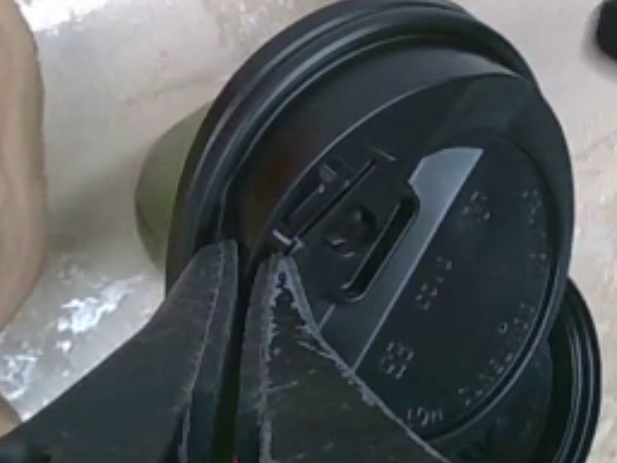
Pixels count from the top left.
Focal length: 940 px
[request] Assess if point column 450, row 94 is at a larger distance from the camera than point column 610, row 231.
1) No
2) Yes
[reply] 1)
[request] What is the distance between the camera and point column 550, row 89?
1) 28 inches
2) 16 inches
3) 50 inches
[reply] 2)
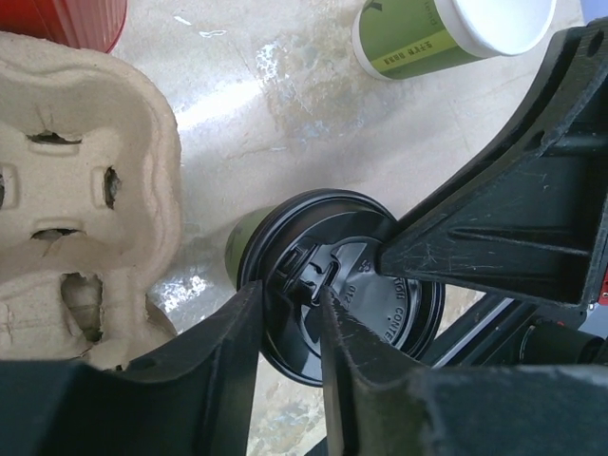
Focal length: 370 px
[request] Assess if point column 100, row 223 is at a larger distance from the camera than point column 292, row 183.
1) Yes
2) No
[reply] 2)
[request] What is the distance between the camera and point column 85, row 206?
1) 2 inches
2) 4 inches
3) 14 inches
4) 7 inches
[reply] 4)
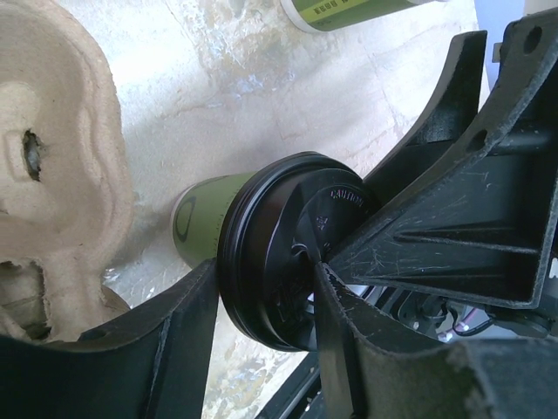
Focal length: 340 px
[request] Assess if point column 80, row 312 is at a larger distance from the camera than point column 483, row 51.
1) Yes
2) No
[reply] 2)
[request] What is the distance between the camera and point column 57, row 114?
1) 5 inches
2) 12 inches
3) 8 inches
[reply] 1)
